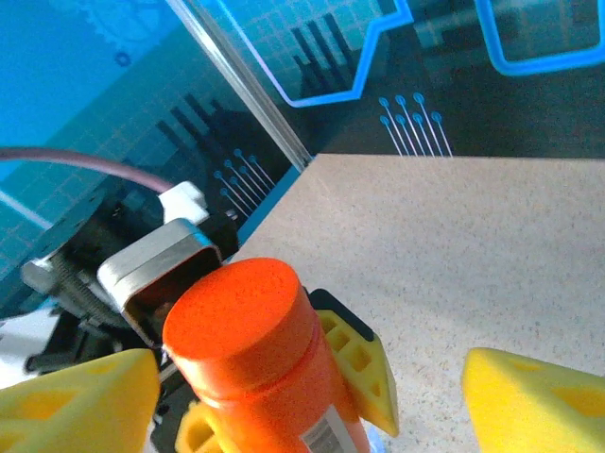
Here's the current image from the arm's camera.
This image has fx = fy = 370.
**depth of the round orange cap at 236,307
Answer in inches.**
about 4.7 in

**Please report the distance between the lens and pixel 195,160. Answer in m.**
about 0.830 m

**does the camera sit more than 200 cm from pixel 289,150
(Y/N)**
N

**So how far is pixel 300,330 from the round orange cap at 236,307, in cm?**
about 2.2 cm

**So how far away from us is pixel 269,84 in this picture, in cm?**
about 83.7 cm

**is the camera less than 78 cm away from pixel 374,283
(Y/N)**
Y

